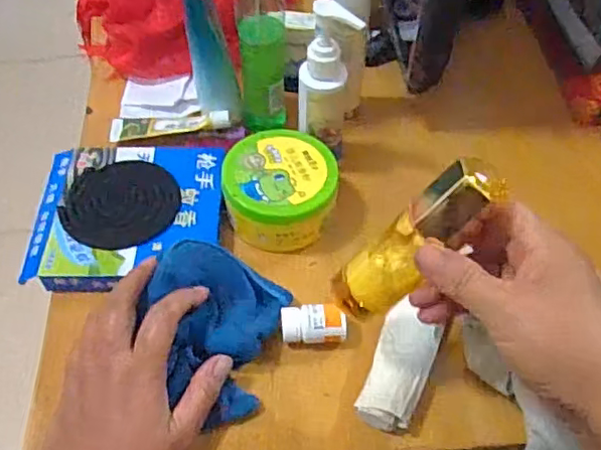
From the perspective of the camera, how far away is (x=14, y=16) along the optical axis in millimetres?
1703

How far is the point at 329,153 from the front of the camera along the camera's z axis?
0.515 m

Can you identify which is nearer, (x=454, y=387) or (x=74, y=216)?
(x=454, y=387)

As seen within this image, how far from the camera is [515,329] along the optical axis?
30.5cm

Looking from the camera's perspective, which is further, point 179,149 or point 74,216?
point 179,149

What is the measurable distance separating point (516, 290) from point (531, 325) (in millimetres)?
19

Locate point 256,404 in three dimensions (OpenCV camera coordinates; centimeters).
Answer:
(-3.2, 12.9, 43.4)

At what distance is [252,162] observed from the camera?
1.652 ft

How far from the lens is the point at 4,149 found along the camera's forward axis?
1497mm

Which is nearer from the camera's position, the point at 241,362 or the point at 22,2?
the point at 241,362

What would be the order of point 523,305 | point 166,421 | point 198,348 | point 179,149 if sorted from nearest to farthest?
1. point 523,305
2. point 166,421
3. point 198,348
4. point 179,149

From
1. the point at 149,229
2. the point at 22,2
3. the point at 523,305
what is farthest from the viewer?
the point at 22,2

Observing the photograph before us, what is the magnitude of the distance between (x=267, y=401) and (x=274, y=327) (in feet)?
0.179

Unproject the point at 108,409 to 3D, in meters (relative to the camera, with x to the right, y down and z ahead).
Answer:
(-0.122, 0.117, 0.384)

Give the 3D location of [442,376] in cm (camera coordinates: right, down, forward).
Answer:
(10.6, 11.3, 45.0)

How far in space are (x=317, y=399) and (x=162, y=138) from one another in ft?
0.927

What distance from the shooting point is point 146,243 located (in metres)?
0.495

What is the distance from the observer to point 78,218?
50.6 cm

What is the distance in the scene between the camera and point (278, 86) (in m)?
0.564

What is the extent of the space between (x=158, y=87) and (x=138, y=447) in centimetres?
37.3

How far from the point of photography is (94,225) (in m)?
0.503

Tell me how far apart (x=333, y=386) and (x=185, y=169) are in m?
0.230

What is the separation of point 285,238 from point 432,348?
0.483ft
